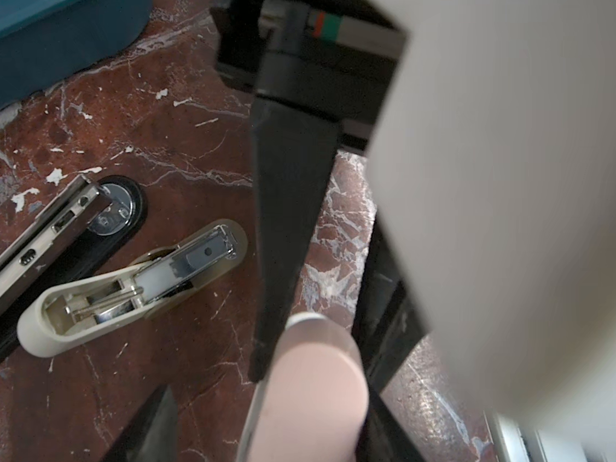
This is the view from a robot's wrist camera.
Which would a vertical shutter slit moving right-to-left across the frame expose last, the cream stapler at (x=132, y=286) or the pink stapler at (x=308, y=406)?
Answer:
the cream stapler
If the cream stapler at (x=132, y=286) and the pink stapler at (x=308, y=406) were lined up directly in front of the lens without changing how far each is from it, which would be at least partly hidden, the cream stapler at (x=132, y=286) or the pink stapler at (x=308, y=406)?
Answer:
the cream stapler
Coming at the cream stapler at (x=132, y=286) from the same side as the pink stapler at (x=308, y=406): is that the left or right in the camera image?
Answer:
right
